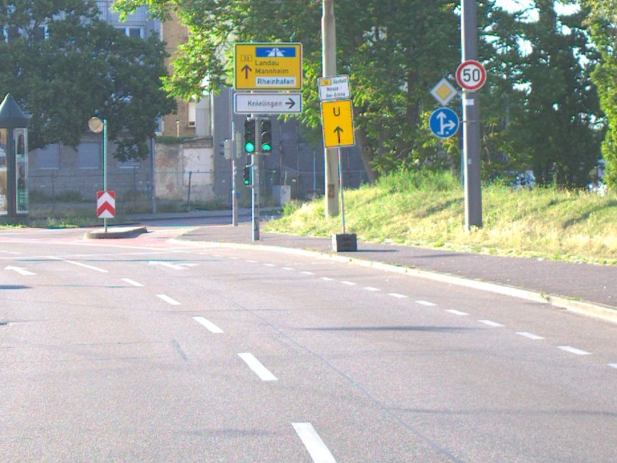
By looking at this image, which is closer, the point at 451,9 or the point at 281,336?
the point at 281,336

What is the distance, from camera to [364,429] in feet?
47.4

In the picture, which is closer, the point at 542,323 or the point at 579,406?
the point at 579,406

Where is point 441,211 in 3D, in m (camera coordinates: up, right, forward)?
(0.47, 3.06, 53.32)

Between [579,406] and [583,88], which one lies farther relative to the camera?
[583,88]

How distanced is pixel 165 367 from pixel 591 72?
58012 millimetres

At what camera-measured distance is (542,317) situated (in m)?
26.4

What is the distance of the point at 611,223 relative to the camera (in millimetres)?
40478

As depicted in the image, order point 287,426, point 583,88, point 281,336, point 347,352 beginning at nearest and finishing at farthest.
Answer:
point 287,426 < point 347,352 < point 281,336 < point 583,88

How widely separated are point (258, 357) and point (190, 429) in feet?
19.3

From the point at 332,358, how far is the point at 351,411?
174 inches

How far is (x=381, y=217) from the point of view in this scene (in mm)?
54652

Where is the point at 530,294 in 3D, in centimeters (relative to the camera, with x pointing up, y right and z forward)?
(-81, 287, 2986)

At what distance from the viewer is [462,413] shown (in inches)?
614

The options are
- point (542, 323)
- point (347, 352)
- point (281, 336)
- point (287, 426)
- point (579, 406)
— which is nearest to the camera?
point (287, 426)

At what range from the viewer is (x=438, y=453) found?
13.2 m

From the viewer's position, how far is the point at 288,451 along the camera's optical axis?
13.3 meters

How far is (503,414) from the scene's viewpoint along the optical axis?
1542 cm

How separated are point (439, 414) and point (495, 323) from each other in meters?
9.85

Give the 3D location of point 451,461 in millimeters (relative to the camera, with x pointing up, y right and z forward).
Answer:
(-1273, 794, 12898)

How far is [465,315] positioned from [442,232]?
22.7 m

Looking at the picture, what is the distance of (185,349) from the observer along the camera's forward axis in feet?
71.5

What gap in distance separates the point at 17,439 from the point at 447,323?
11.7 meters
